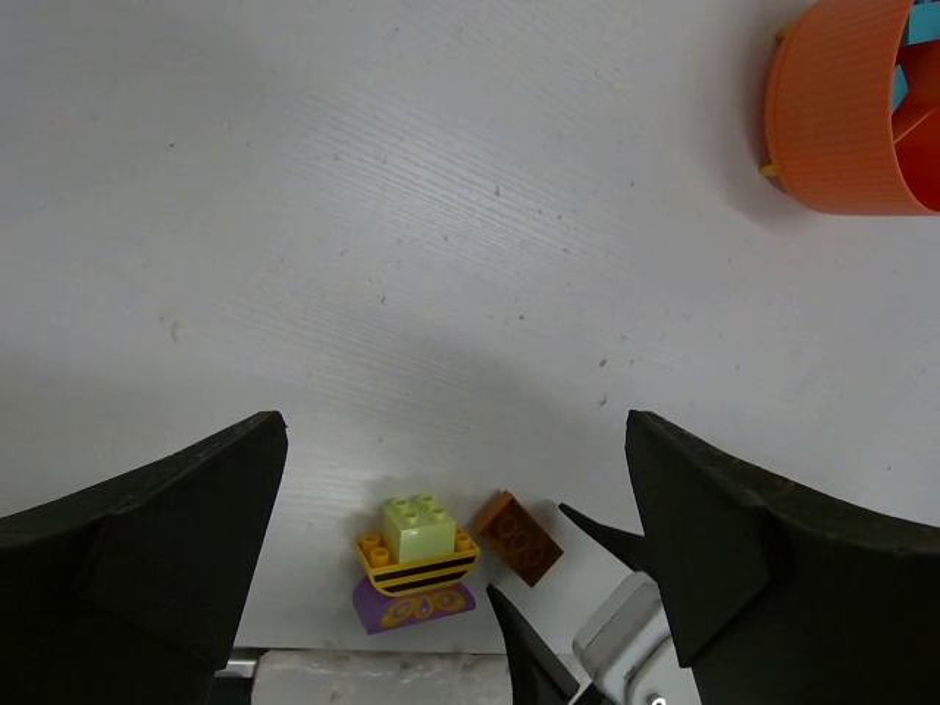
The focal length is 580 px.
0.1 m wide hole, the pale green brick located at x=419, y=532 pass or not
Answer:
yes
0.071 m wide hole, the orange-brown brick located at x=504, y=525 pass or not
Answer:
yes
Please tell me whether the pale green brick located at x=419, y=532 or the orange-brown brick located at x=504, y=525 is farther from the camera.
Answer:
the orange-brown brick
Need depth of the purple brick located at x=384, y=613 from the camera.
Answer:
11.8 in
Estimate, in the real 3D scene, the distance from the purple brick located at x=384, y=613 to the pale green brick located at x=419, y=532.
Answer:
1.8 in
